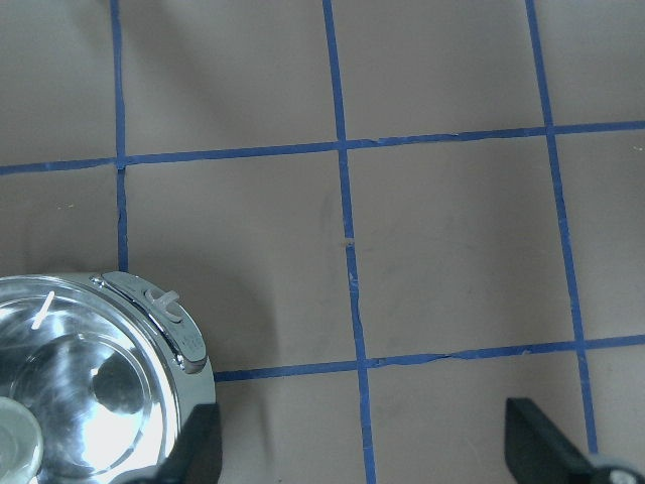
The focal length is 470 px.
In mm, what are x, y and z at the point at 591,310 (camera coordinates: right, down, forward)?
(282, 77, 499)

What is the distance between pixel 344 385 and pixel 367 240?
6.06 inches

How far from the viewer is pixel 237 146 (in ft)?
1.671

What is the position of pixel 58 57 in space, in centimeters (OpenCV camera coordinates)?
(-29.9, -20.1, 51.4)

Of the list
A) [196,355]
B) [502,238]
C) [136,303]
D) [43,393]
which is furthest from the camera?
[502,238]

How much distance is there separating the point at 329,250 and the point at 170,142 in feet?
0.685

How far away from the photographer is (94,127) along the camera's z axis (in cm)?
50.7

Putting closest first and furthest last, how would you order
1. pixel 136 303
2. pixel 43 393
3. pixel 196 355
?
pixel 136 303 → pixel 196 355 → pixel 43 393

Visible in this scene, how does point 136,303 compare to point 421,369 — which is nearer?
point 136,303

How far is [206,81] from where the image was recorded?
0.516 meters

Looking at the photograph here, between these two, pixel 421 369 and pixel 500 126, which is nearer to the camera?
pixel 421 369

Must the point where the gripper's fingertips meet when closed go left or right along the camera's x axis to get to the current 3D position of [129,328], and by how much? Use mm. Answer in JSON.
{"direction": "left", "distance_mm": 165}

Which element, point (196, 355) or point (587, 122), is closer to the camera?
point (196, 355)

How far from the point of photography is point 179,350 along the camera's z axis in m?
0.378

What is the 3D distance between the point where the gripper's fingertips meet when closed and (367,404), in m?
0.343

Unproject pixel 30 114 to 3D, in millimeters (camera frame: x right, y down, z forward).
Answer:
(-326, -136, 507)

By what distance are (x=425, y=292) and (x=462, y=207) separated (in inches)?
4.02

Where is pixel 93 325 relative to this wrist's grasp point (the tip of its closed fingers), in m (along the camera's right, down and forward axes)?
(-0.219, 0.017, 0.253)

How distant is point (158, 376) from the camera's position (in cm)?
35.8

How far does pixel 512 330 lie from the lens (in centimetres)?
49.5

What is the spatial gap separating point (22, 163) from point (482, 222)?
0.502 metres

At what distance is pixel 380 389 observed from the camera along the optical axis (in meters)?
0.485

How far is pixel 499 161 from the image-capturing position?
515 millimetres

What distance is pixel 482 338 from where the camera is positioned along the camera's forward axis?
49.3cm

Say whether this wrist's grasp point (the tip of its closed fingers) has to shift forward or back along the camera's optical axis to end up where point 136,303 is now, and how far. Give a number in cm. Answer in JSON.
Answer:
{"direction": "forward", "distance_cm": 21.7}

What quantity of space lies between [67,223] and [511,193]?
1.578 feet

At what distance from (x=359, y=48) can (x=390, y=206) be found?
183 mm
